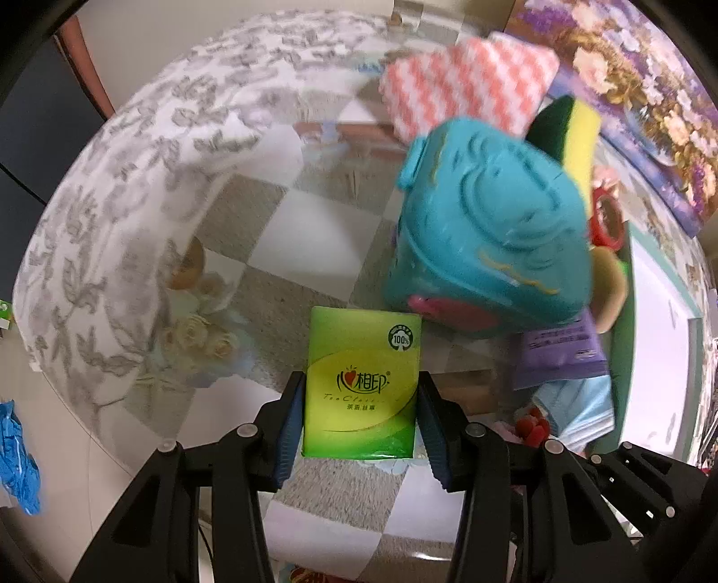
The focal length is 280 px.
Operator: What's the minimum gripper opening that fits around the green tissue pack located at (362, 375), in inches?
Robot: That'd be about 1.7 in.
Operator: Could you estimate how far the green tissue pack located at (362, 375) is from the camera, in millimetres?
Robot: Around 104 mm.
